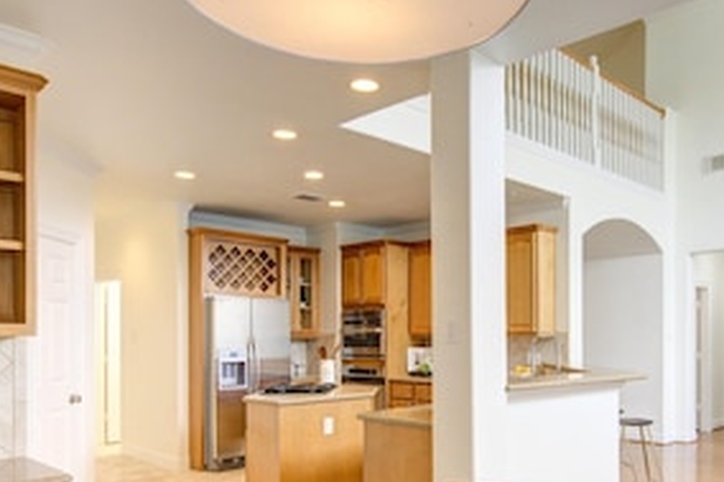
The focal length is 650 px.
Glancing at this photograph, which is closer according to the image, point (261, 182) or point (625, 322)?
point (261, 182)

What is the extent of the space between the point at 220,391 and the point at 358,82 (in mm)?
3874

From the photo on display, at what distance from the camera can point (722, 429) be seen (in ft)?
26.5

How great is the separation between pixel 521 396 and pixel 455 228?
105 cm

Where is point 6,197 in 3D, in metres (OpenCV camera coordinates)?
(-1.52, -0.15, 3.14)

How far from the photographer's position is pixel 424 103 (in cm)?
484

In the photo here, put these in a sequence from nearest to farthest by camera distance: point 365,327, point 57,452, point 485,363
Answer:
point 485,363
point 57,452
point 365,327

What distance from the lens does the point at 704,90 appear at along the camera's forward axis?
7869mm

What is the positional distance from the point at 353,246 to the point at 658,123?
13.3ft

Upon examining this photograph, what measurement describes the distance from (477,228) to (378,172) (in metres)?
2.33

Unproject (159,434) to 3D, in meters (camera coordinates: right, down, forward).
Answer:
(-2.00, 2.00, 6.64)

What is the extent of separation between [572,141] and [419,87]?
125 inches

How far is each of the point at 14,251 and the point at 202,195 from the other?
3.27m

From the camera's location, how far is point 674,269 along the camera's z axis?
25.1 ft

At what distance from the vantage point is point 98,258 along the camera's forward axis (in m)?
7.71

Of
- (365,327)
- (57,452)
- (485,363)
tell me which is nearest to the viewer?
(485,363)

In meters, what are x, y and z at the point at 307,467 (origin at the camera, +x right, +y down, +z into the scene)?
(-0.39, 1.70, 4.69)

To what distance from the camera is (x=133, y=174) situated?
563 cm

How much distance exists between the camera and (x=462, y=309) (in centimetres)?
302

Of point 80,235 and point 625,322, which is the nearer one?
point 80,235

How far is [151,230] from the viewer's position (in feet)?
22.6

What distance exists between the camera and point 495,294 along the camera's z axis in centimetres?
310

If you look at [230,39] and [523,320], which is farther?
[523,320]
